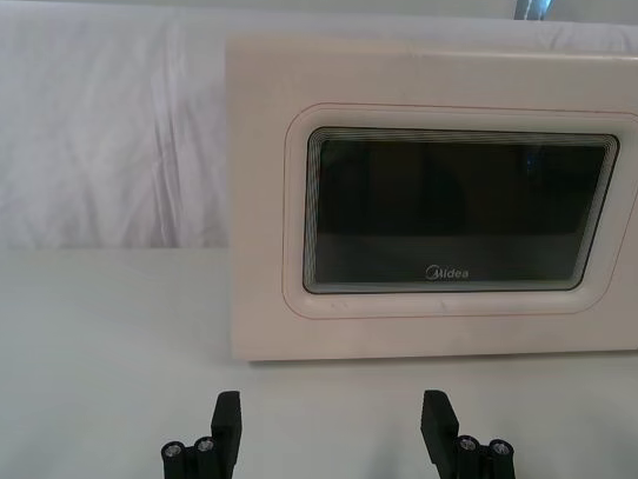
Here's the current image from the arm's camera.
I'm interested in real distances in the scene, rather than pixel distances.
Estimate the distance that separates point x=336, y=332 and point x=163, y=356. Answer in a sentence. It comes to 157 millimeters.
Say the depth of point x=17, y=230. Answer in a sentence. The depth is 652 millimeters.
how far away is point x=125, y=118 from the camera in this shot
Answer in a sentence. I'd say 620 millimeters.
